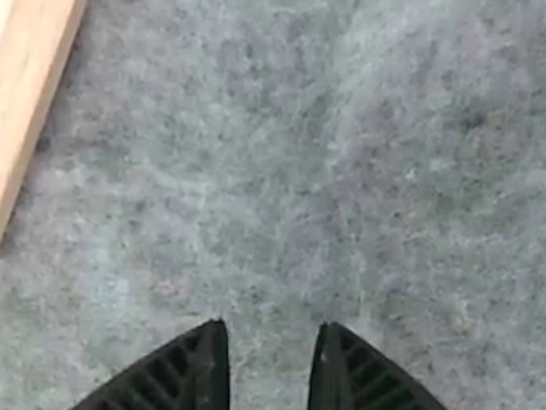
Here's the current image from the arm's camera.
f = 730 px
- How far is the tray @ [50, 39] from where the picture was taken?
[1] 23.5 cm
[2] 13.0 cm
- 2
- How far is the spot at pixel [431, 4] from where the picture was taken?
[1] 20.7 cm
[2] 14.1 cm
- 2
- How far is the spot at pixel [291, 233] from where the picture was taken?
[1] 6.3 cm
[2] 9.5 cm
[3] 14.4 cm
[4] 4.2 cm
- 3
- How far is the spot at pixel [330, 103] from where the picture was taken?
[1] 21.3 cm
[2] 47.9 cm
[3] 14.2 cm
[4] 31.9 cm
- 3
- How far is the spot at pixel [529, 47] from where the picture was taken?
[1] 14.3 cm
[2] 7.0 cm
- 1
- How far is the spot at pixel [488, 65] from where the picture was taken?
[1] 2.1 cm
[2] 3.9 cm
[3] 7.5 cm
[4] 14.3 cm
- 4
